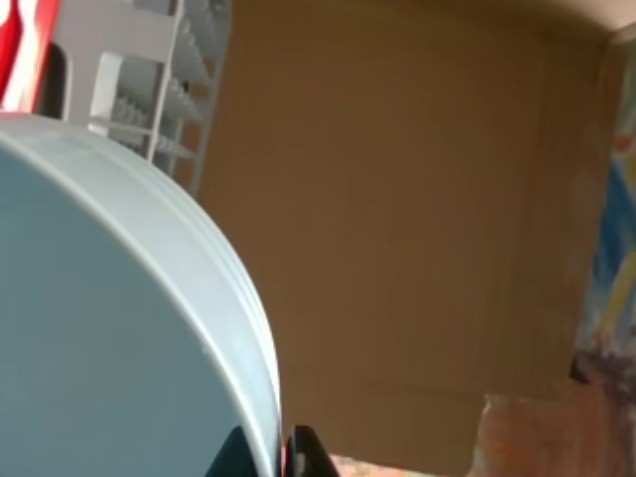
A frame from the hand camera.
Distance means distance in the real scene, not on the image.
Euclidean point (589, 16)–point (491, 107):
201 millimeters
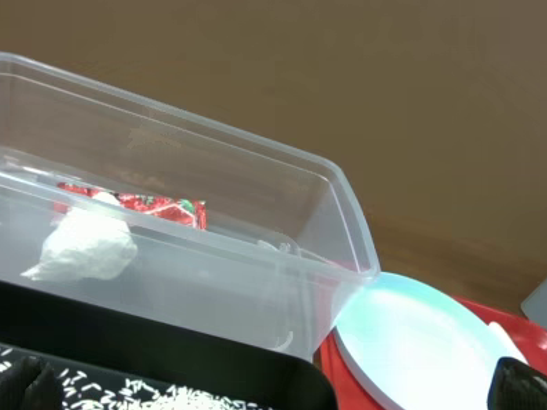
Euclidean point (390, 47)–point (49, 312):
476 millimeters
